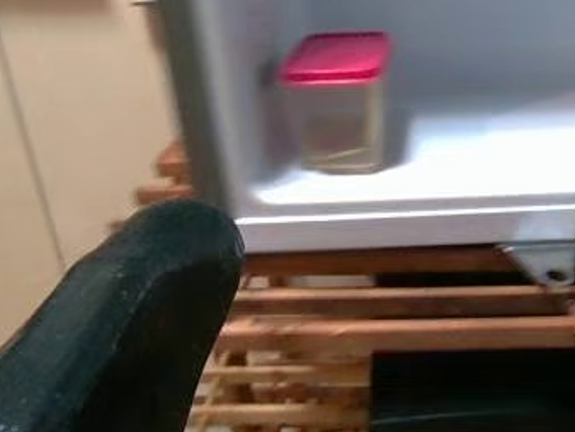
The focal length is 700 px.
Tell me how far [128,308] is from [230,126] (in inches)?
13.56

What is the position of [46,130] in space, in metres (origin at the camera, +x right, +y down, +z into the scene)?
(-0.307, -0.113, 0.941)

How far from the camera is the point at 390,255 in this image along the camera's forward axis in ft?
1.44

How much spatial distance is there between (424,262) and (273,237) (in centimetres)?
9.7

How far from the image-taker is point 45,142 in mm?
950

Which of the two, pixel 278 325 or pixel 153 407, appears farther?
pixel 278 325

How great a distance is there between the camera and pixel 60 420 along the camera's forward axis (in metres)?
0.06

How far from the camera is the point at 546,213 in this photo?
40.4cm

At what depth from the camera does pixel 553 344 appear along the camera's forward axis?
37.9 cm

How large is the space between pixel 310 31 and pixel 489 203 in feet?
0.74

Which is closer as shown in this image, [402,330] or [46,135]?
[402,330]

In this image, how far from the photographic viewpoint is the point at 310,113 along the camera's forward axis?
44.1 cm

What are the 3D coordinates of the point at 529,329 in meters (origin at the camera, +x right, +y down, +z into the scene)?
(0.137, 0.065, 0.381)

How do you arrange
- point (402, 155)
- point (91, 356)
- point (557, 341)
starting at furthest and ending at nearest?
point (402, 155) > point (557, 341) > point (91, 356)

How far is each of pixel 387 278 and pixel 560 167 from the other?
0.444 ft

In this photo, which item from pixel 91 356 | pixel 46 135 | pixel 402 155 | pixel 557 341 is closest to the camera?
pixel 91 356

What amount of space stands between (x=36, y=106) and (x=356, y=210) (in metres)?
0.63

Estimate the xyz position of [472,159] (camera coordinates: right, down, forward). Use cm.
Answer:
(12.6, -3.8, 45.9)

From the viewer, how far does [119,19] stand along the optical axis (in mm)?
853

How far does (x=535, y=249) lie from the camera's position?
0.41 meters

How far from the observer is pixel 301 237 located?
43.6 cm

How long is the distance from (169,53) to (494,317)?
9.41 inches

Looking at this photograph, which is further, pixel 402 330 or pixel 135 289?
pixel 402 330
